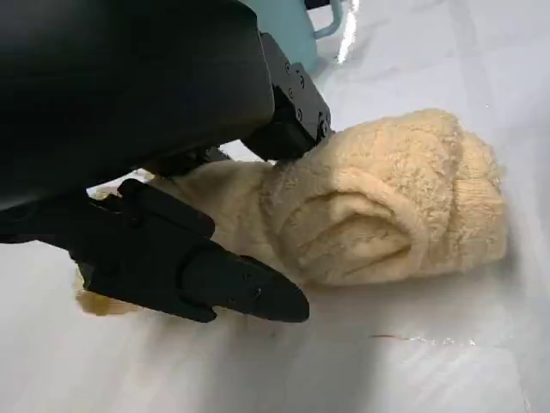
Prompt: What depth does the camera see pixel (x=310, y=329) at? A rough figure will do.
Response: 14 centimetres.

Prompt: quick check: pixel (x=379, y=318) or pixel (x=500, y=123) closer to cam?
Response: Pixel (x=379, y=318).

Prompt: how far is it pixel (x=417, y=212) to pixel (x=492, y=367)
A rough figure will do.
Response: 6 centimetres.

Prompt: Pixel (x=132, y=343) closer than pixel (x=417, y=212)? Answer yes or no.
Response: No.

